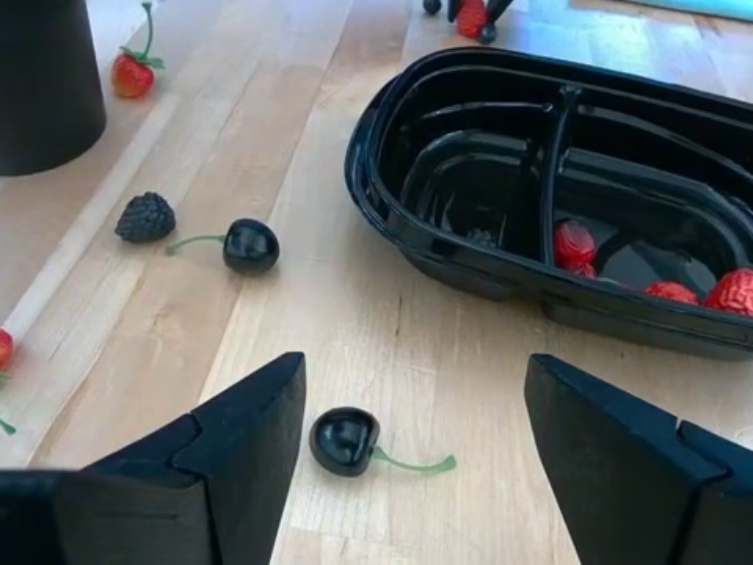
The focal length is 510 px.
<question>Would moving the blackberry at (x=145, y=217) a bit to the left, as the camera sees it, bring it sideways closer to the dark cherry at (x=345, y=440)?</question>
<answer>No</answer>
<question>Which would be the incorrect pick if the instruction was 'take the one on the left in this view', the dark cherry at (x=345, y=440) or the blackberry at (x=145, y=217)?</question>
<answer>The dark cherry</answer>
